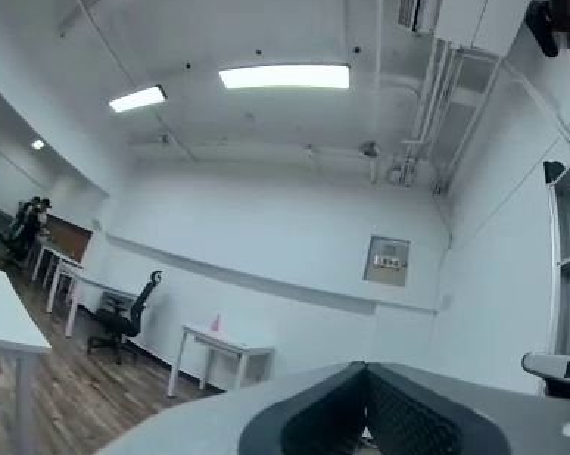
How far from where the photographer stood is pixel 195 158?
380.2 cm

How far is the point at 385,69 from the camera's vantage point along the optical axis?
5.700ft

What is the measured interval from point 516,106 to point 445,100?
63.6 cm

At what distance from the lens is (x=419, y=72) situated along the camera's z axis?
159.1 centimetres

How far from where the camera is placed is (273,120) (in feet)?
9.12

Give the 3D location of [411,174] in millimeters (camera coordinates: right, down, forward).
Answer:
(1426, -663, 2271)

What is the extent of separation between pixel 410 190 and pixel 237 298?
8.048 feet

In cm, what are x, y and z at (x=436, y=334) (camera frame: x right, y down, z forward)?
(142.8, 106.4, 165.0)

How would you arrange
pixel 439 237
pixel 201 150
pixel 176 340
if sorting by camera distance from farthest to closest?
pixel 201 150 → pixel 176 340 → pixel 439 237

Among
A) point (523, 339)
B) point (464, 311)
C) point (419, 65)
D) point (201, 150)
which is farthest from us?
point (201, 150)

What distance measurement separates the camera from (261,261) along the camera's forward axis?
261.9cm

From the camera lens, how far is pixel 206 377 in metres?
2.30

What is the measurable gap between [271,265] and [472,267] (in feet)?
6.69

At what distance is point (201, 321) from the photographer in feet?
8.62

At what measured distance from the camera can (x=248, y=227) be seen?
2.88m

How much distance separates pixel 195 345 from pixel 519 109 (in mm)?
3819

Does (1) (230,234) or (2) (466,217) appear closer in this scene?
(2) (466,217)

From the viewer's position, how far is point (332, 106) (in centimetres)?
227.6

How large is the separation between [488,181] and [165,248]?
3.87 metres

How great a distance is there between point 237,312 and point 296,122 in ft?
7.69

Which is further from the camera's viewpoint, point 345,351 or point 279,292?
point 279,292

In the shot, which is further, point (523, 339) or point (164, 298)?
point (164, 298)

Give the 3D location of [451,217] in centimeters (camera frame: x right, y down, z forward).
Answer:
(183.3, -16.3, 201.9)
